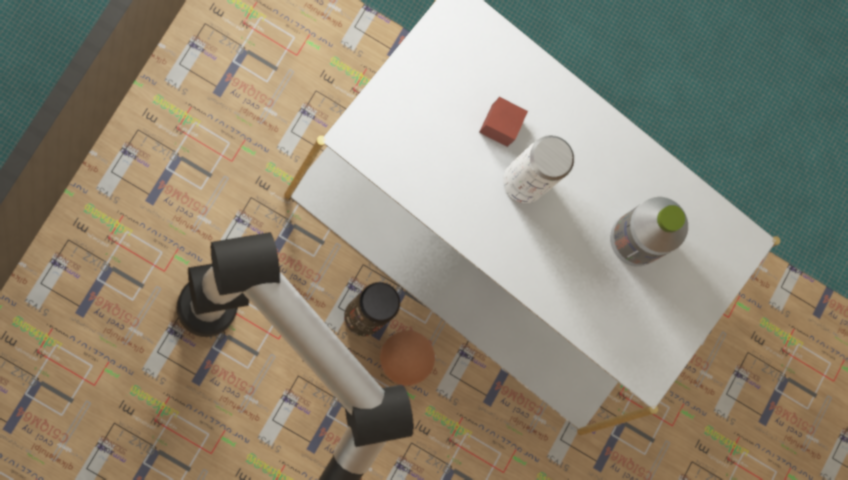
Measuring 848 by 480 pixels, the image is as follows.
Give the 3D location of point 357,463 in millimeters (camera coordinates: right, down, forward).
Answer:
(-75, 251, 2114)

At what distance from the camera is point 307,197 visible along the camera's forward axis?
99.00 inches

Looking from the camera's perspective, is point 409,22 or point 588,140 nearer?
point 588,140

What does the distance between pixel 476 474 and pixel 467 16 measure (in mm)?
622

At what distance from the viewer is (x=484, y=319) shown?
253.2 cm

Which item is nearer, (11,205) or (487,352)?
(11,205)

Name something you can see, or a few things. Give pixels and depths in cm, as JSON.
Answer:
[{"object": "can", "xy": [372, 309], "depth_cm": 237.2}]

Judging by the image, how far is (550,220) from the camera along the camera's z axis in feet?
7.384

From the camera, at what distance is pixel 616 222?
7.399ft

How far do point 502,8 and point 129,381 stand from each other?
1.227 m

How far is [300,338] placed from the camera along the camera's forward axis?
203.9 cm

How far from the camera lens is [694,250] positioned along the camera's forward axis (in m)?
2.280

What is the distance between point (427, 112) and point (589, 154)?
0.204 metres

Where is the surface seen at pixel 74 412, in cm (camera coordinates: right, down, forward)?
(-44.8, 22.1, 240.8)

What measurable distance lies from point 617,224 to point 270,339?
514 millimetres

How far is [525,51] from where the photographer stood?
2284 mm

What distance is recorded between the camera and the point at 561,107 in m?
2.280

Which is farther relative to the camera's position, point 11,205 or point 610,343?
point 610,343
